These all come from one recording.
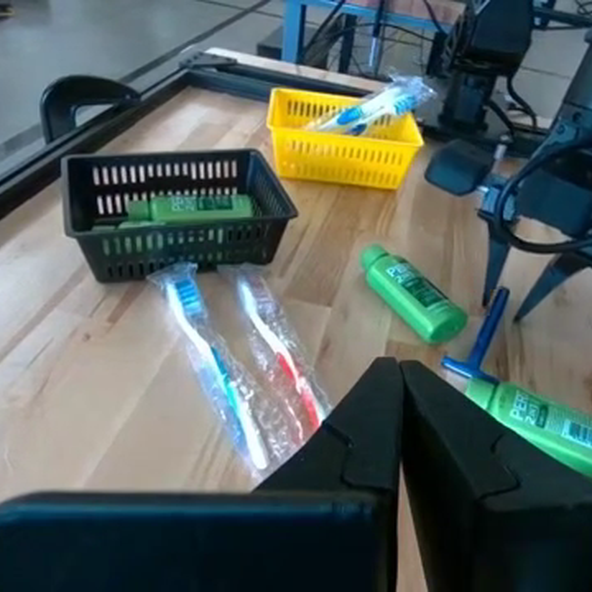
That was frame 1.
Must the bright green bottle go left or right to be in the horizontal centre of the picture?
left
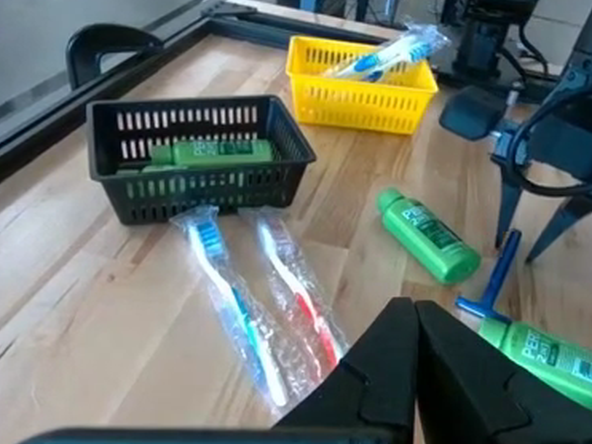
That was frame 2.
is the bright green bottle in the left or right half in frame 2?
right
